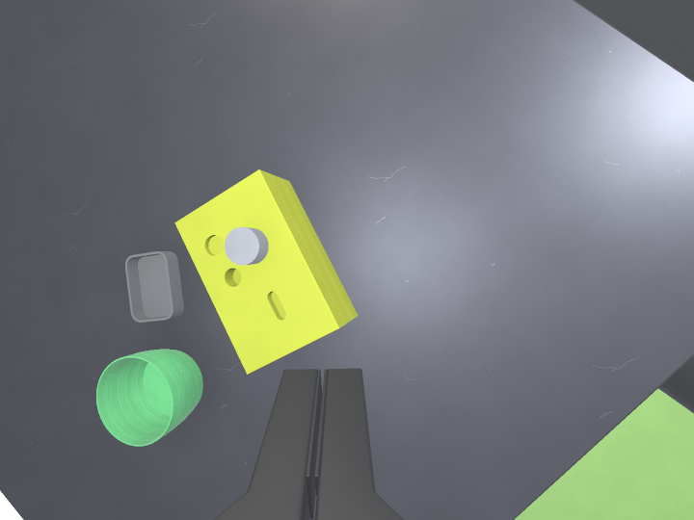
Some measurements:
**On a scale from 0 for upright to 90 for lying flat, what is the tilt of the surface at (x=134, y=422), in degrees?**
5

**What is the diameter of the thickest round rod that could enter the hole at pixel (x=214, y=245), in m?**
0.016

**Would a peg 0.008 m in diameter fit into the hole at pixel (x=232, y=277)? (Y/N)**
Y.

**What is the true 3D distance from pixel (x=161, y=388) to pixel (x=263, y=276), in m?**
0.189

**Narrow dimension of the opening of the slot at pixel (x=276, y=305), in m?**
0.009

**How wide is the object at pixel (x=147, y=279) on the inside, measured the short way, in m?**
0.043

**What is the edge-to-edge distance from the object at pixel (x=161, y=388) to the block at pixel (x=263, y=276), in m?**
0.075

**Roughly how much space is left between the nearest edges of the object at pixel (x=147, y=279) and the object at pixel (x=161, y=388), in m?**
0.027

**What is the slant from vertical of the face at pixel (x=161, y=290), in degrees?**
90

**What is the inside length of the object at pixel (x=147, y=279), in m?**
0.061

